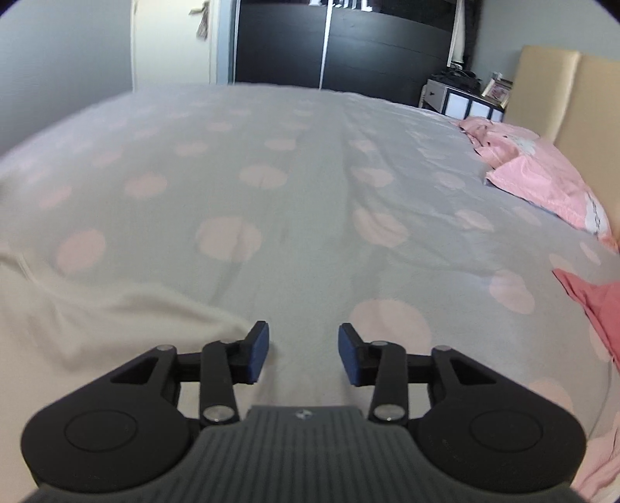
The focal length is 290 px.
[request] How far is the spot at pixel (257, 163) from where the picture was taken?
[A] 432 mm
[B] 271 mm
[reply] [A]
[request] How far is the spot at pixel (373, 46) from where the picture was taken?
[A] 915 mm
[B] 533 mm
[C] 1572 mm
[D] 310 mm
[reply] [C]
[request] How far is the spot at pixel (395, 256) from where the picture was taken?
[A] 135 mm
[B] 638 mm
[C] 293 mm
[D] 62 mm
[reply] [C]
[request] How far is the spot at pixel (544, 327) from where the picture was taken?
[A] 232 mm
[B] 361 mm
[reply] [A]
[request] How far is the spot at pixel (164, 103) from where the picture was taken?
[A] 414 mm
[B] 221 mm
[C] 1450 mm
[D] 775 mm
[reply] [D]
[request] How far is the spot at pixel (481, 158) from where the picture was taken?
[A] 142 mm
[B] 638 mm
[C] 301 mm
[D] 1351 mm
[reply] [B]
